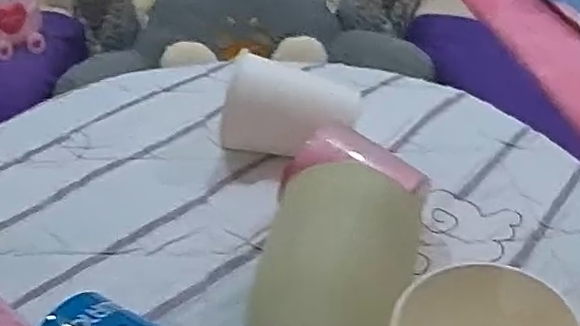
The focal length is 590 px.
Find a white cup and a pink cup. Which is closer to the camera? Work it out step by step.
White cup: at (274, 104), depth ≈ 37.1 cm
Pink cup: at (332, 143), depth ≈ 31.5 cm
Comparison: 31.5 < 37.1
Closer to the camera: pink cup
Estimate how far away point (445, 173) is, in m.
0.390
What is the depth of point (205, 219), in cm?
36.3
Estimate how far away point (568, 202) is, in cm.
36.1
